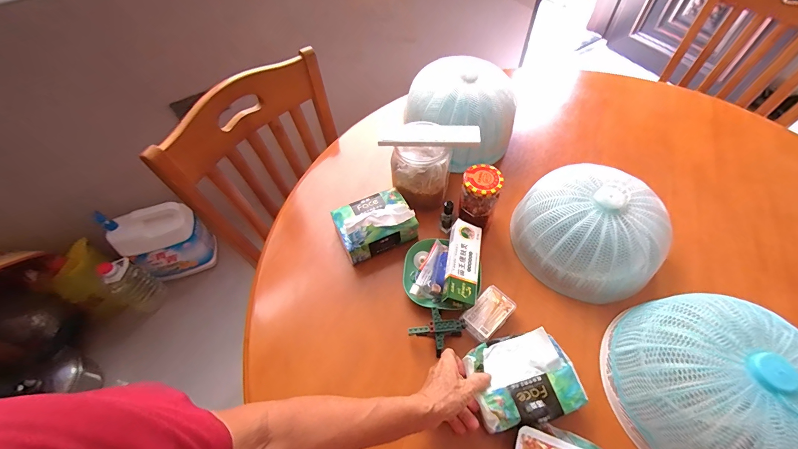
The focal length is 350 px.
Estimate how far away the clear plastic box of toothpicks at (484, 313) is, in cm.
55.3
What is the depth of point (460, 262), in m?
0.55
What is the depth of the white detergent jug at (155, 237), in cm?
134.4
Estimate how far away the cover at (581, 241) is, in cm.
59.1
